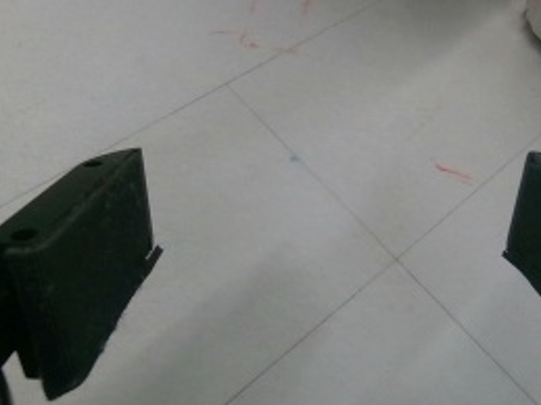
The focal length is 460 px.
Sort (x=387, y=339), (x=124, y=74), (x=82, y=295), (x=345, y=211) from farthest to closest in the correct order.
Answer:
(x=124, y=74)
(x=345, y=211)
(x=387, y=339)
(x=82, y=295)

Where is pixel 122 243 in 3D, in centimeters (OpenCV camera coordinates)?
(-2.8, 0.8, 8.8)

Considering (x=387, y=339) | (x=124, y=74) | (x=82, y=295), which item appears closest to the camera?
(x=82, y=295)

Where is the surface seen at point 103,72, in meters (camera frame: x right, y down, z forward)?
(-0.063, -0.050, 0.178)

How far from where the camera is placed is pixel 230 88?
0.176 meters

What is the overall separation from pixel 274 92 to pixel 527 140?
3.89 inches

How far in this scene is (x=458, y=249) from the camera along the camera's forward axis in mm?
144

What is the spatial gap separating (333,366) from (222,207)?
0.061 meters

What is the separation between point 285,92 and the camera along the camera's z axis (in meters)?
0.176

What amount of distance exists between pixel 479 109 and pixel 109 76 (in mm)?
144

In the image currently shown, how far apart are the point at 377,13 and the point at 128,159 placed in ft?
0.497

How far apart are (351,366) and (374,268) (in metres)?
0.031

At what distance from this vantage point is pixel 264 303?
0.440 ft

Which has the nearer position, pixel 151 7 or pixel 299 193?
pixel 299 193

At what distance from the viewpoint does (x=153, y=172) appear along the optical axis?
0.513 ft

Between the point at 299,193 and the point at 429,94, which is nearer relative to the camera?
the point at 299,193

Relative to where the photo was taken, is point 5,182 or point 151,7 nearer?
point 5,182

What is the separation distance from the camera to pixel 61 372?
0.235 feet

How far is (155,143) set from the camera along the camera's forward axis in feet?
0.533

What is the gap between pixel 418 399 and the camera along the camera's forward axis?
0.121m

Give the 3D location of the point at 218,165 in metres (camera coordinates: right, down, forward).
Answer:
(-0.018, -0.012, 0.158)

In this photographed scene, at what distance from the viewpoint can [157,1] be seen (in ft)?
0.654

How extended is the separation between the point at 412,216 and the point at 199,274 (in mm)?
72
